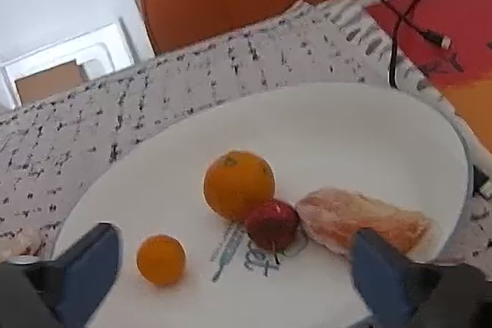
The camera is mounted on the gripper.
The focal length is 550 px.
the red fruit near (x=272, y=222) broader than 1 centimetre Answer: yes
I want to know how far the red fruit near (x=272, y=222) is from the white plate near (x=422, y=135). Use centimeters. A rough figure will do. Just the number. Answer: 8
